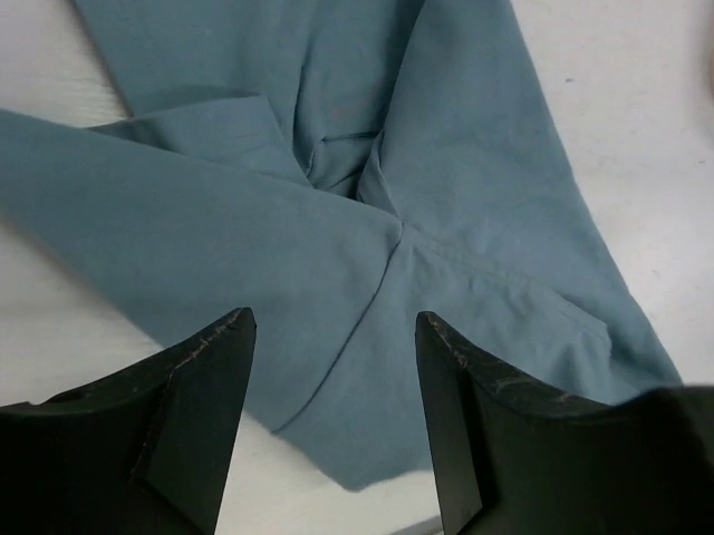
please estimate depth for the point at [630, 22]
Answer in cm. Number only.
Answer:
34.1
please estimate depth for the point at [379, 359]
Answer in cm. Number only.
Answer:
26.0
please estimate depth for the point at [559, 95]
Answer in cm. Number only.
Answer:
31.8
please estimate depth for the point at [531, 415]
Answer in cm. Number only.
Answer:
5.8
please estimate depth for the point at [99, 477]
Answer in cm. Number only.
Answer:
6.2
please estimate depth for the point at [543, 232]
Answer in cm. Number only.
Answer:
29.9
